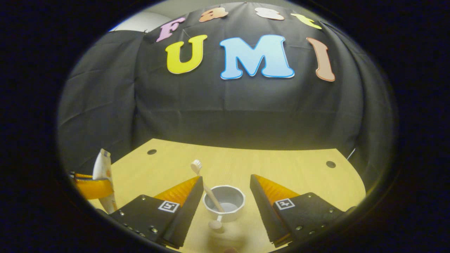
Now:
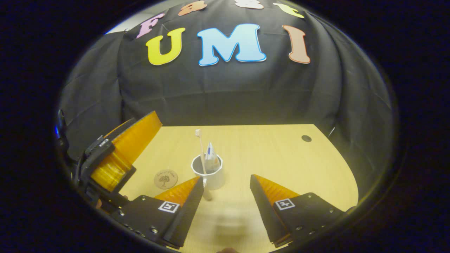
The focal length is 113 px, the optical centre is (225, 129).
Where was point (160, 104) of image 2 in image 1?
[174, 117]
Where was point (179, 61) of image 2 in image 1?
[199, 72]
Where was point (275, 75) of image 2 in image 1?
[303, 94]
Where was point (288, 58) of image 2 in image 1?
[315, 75]
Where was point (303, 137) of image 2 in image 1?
[327, 163]
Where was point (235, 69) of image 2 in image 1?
[261, 85]
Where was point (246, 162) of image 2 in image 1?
hidden
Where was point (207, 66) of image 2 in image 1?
[230, 80]
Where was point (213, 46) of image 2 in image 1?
[237, 58]
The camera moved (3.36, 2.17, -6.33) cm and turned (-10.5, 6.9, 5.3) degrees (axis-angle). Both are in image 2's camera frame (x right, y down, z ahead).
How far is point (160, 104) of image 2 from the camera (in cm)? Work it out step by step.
Match in image 1: (174, 117)
Lens distortion: too large to triangulate
Depth by eye ≈ 69.2 cm
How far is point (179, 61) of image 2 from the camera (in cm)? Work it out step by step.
Match in image 1: (199, 72)
Lens distortion: too large to triangulate
Depth by eye ≈ 51.3 cm
